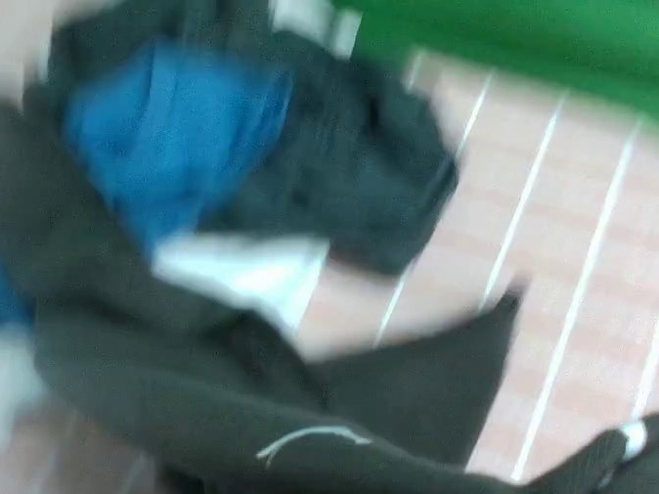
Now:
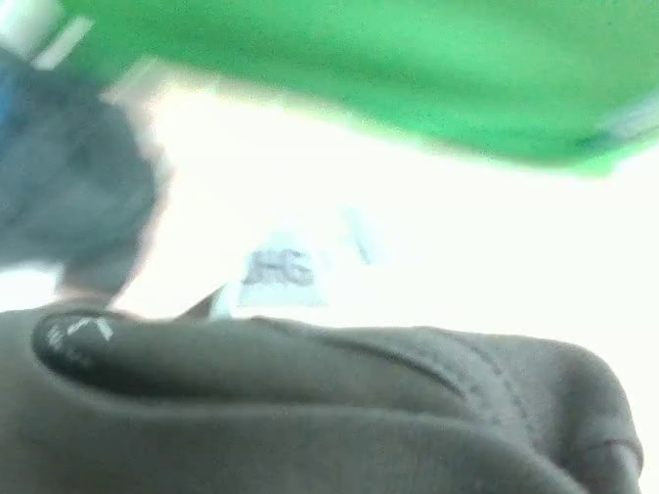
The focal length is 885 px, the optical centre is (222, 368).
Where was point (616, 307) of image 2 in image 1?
out of view
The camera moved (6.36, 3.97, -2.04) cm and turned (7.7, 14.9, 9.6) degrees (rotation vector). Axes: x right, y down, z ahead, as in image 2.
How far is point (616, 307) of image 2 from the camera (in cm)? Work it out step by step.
Match in image 1: out of view, so can't triangulate
Estimated depth ~ 59.4 cm
